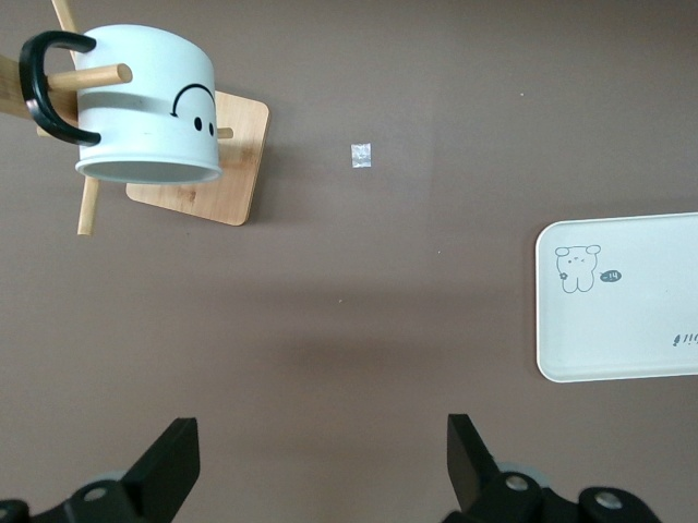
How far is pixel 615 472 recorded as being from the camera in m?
0.60

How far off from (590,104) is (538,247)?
0.629ft

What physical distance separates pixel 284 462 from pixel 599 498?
0.58 metres

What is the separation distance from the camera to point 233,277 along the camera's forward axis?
568 mm

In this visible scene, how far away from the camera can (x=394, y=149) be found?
543mm

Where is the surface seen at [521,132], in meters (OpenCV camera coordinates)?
(0.216, -0.171, 0.537)

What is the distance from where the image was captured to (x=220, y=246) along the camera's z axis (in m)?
0.56

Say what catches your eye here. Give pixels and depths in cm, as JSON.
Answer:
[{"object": "small pale scrap", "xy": [361, 156], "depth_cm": 54.5}, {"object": "tray", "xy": [633, 327], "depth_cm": 56.6}, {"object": "cup", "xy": [147, 105], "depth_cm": 26.0}]

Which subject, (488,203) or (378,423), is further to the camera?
(378,423)

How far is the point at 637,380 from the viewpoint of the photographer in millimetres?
577

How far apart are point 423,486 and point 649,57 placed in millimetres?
641

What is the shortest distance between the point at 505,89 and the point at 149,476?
56.0 cm

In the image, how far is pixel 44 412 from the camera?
0.60 m

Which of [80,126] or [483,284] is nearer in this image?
[80,126]

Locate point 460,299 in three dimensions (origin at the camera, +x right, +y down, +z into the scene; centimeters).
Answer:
(14.5, 4.4, 56.7)

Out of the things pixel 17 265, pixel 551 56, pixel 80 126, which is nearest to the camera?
pixel 80 126

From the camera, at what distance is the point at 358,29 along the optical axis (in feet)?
1.72

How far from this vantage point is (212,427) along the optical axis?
597 millimetres
